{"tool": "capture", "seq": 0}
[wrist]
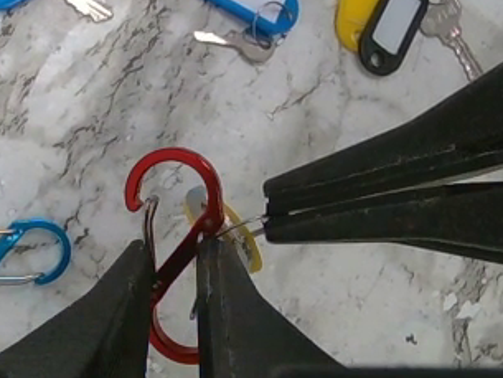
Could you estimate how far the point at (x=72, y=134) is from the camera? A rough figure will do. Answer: About 23 cm.
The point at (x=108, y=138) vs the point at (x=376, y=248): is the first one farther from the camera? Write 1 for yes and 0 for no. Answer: 0
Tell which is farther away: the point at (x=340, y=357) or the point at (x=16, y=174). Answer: The point at (x=340, y=357).
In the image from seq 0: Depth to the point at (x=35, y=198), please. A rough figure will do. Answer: About 22 cm.
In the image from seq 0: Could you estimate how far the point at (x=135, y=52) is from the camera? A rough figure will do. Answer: About 24 cm.
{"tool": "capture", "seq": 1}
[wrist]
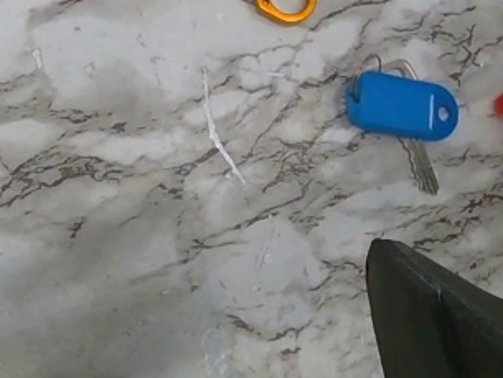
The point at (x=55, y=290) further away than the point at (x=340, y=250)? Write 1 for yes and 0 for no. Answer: 0
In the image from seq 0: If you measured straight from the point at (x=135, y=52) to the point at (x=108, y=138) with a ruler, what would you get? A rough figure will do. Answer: About 3 cm.
